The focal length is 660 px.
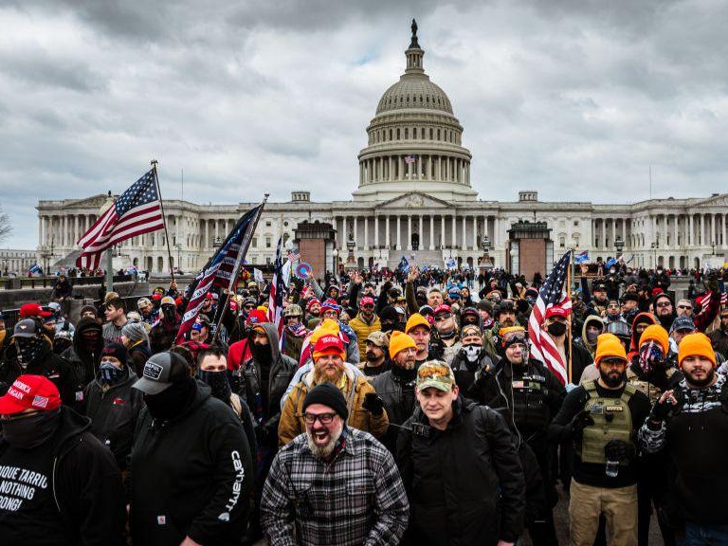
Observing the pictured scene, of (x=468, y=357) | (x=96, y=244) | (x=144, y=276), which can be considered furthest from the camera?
(x=144, y=276)

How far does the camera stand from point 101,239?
13180 millimetres

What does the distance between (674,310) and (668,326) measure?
0.45 meters

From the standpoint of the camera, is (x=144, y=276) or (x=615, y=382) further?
(x=144, y=276)

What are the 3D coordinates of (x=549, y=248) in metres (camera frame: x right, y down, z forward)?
(10.07, -1.31, 35.56)

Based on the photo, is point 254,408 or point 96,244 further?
point 96,244

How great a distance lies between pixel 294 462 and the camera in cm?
392

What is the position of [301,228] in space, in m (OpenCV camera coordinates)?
(-3.29, -2.35, 35.81)

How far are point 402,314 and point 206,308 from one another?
136 inches

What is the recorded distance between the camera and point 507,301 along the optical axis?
9.84 metres

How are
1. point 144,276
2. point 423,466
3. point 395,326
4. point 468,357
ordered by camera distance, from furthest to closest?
point 144,276, point 395,326, point 468,357, point 423,466

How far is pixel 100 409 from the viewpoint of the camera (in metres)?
5.35

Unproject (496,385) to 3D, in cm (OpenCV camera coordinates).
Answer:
(113, 96, 560)

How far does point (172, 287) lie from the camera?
16976 mm

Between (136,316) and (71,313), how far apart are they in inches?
252

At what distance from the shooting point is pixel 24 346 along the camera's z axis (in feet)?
21.1

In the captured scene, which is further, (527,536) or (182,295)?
(182,295)

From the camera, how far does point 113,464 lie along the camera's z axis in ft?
12.7

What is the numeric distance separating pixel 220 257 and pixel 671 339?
5549mm

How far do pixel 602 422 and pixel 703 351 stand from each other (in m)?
0.90

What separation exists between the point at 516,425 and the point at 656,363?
138 cm

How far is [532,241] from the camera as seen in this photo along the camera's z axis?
3531 centimetres

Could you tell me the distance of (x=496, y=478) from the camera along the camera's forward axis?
4170 millimetres
